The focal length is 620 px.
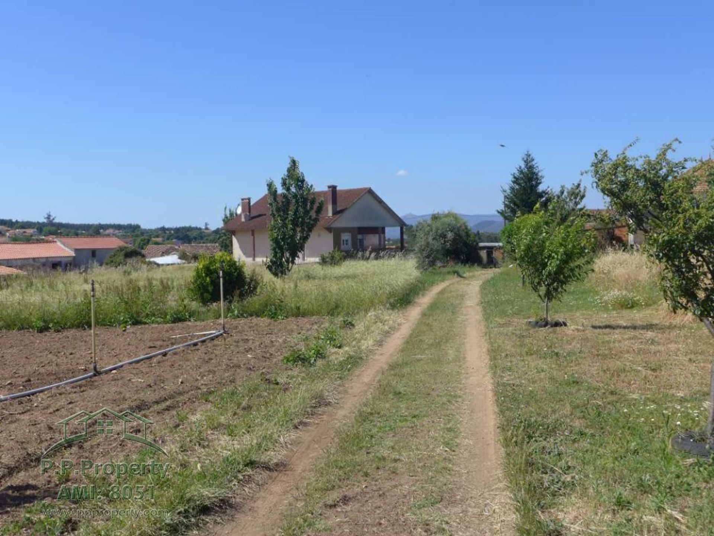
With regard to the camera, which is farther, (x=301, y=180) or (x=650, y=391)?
(x=301, y=180)

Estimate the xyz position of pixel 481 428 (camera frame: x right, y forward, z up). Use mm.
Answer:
(1415, 6992, -1822)

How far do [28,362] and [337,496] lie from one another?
826 cm

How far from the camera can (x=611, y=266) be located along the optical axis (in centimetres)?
2242

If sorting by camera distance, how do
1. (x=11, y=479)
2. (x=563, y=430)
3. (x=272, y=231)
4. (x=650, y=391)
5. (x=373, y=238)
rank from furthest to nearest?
(x=373, y=238) > (x=272, y=231) > (x=650, y=391) > (x=563, y=430) > (x=11, y=479)

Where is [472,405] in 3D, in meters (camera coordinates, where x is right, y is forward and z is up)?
(1.50, 7.98, -1.78)

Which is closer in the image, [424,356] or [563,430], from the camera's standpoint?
[563,430]

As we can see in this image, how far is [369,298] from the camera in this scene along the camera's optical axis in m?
18.4

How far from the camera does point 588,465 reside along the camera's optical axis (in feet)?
18.2

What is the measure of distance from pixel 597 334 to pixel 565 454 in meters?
7.44

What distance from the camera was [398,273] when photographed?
25.5 m

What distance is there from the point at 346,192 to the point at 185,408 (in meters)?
40.7

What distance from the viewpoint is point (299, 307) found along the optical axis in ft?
58.2

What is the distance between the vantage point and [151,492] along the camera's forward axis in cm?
512

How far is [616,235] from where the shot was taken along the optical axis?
36.4 meters

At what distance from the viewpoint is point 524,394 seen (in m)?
8.23

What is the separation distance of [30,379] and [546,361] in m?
8.25

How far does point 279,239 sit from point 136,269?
10.9 metres

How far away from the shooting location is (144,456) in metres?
5.98

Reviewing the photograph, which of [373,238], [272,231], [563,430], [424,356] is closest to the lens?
[563,430]

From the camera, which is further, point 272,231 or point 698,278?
point 272,231

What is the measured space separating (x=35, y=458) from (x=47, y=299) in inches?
544

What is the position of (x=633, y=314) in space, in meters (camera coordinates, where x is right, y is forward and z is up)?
(7.03, 15.67, -1.18)
